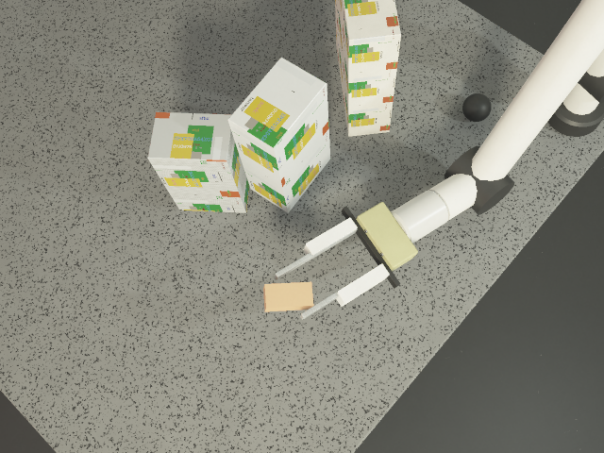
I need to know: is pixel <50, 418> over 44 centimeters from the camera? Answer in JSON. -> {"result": true}
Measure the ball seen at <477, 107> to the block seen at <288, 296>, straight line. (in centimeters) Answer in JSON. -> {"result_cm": 38.7}
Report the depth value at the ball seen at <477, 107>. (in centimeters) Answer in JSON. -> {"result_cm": 88.5}
